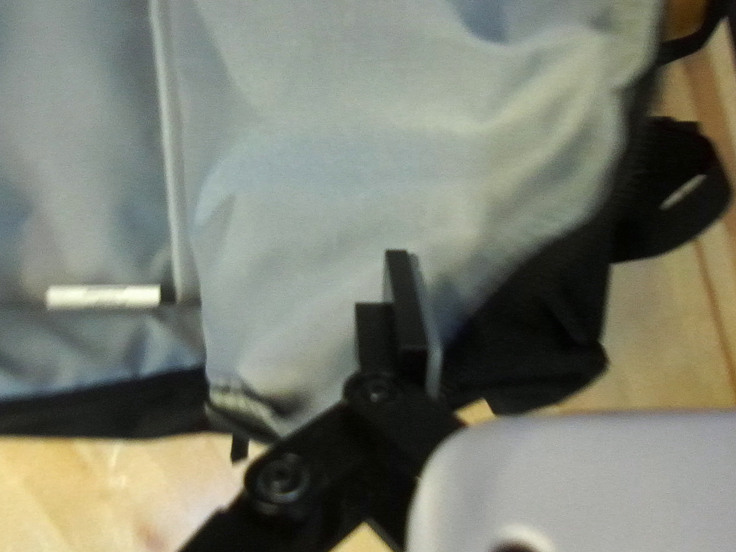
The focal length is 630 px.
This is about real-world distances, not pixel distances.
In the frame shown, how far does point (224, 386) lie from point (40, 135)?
0.424ft

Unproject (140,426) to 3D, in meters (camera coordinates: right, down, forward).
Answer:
(-0.103, 0.068, 0.279)

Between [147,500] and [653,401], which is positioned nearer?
[147,500]

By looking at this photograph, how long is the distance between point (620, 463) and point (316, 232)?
0.177 meters

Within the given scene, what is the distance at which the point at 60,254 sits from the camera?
10.37 inches

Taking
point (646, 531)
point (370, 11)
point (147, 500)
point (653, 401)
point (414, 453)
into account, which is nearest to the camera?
point (646, 531)

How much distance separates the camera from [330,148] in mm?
248

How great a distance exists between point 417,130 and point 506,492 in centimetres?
18.3

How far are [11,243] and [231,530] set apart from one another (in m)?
0.214

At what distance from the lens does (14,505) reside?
0.971 feet

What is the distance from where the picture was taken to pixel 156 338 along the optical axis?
0.270 m

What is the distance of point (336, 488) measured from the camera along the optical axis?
0.346 feet

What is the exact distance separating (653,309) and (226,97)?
0.331 metres

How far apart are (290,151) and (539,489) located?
194mm

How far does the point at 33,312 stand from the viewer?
26.3cm

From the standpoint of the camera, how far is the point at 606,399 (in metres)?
0.440

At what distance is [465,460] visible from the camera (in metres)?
0.086

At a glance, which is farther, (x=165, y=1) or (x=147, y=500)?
(x=147, y=500)

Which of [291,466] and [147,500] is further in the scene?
[147,500]

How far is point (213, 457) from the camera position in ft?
1.089

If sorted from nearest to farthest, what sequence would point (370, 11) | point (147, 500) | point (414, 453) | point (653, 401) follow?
1. point (414, 453)
2. point (370, 11)
3. point (147, 500)
4. point (653, 401)

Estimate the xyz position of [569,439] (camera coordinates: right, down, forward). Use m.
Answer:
(0.028, 0.023, 0.089)

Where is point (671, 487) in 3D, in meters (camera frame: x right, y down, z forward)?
(0.036, 0.025, 0.078)
